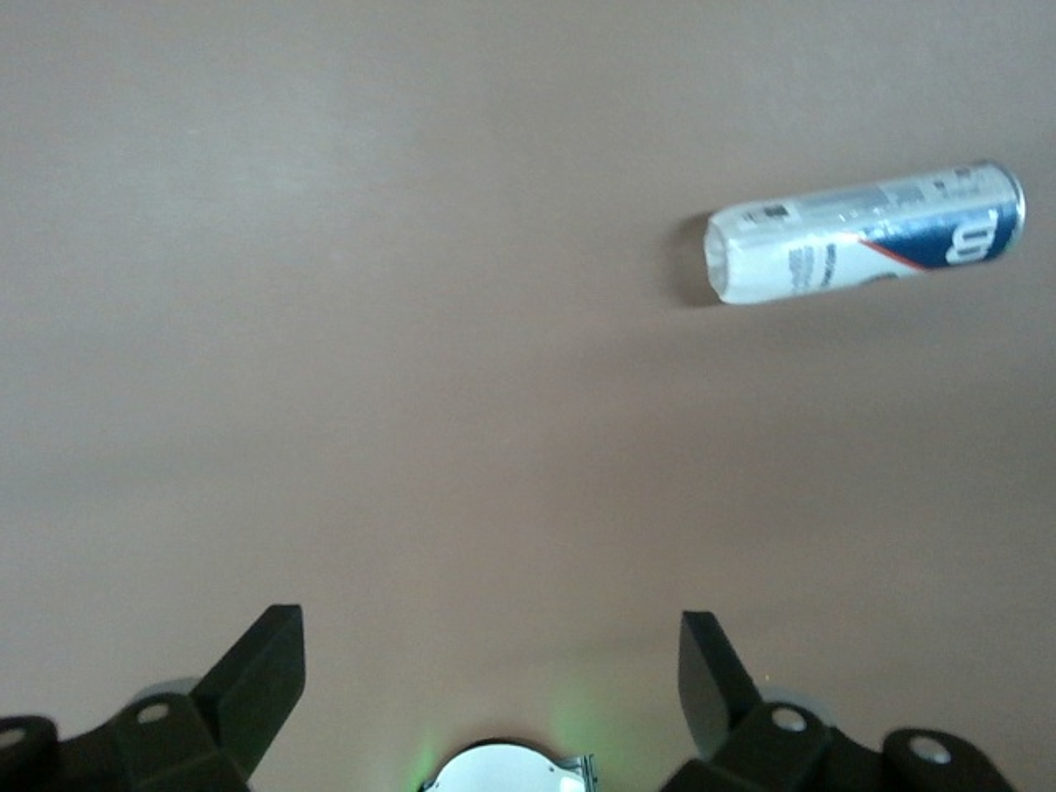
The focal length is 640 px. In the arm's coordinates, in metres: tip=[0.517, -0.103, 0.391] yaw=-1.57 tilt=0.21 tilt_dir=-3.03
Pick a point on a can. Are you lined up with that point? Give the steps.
Can: pixel (779, 248)
Where the gripper would land: (509, 339)
Error right in the image ~ 0.198 m
Error up in the image ~ 0.078 m
Image right, in the arm's axes = (cos(yaw), sin(yaw)) = (cos(-1.57), sin(-1.57)) = (0.001, -1.000)
Image up, in the arm's axes = (-sin(yaw), cos(yaw)) = (1.000, 0.001)
Move = error right * image right + error up * image up = 0.198 * (0.001, -1.000) + 0.078 * (1.000, 0.001) = (0.078, -0.198) m
Target = tip + move = (0.517, -0.103) + (0.078, -0.198) = (0.595, -0.301) m
Distance to move = sqrt(0.078**2 + (-0.198)**2) = 0.213 m
Lined up (within 0.02 m)? 0.213 >= 0.02, so no
